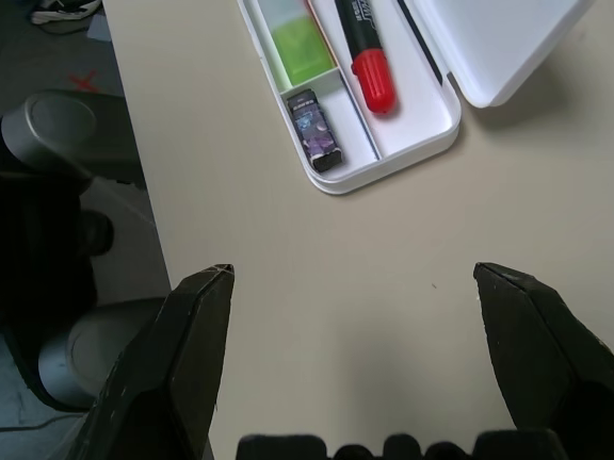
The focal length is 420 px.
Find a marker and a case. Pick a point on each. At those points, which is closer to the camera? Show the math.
Marker: pixel (369, 66), depth ≈ 21.8 cm
Case: pixel (490, 43), depth ≈ 18.3 cm
Compare the depths: 18.3 < 21.8
Closer to the camera: case
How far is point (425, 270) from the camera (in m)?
0.204
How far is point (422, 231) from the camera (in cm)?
20.8
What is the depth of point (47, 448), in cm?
82.1
